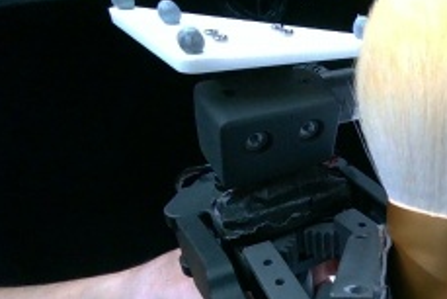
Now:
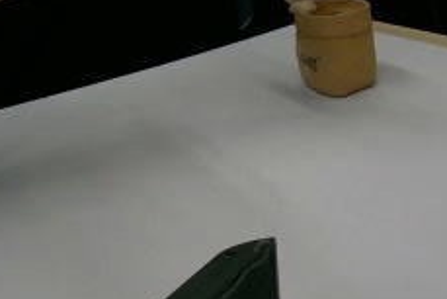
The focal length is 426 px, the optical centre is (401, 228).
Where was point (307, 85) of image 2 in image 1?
out of view
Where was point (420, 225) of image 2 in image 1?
out of view
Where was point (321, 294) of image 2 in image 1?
out of view
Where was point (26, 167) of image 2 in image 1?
out of view
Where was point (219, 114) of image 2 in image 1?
out of view
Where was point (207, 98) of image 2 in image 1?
hidden
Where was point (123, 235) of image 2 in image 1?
out of view
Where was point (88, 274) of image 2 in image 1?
out of view
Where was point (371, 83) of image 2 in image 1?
out of view
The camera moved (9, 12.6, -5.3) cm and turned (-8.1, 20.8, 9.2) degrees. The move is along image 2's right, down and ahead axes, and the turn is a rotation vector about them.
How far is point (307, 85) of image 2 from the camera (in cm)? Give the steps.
In image 1: out of view, so can't triangulate
Depth ≈ 44.7 cm
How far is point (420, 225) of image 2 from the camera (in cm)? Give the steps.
In image 1: out of view, so can't triangulate
Depth ≈ 26.5 cm
